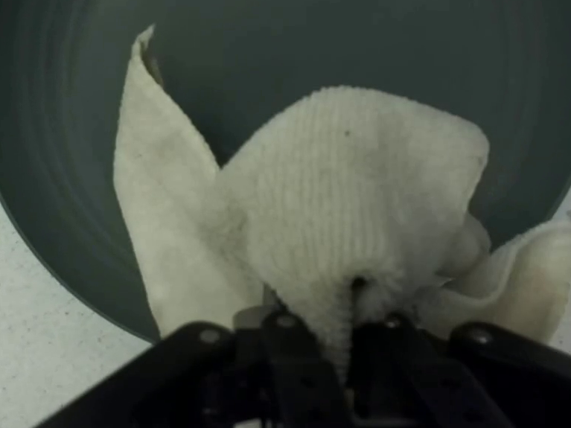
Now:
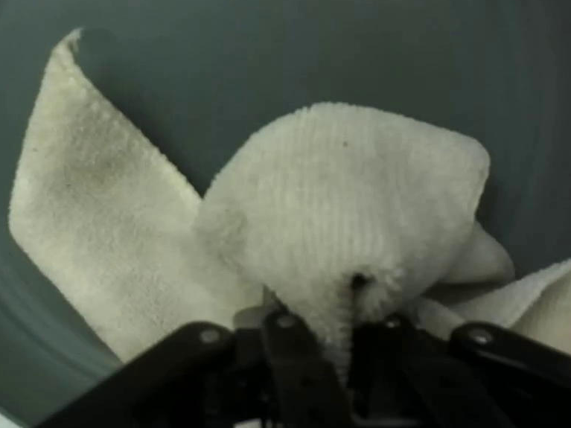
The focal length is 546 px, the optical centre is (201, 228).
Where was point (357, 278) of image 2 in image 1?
moved
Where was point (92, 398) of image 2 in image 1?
on the gripper
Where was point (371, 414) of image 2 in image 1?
on the gripper
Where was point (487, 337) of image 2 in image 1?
on the gripper
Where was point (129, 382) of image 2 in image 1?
on the gripper
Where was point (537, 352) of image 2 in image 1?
on the gripper
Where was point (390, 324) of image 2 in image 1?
on the gripper
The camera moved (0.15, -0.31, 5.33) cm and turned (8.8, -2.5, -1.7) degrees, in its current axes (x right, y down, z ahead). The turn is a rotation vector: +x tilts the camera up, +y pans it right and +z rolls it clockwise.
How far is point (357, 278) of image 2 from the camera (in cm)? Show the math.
Match in image 1: it moved, so can't triangulate
Depth ≈ 13.7 cm
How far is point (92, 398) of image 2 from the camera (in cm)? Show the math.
Match in image 1: it moves with the camera, so can't triangulate
Depth ≈ 10.0 cm
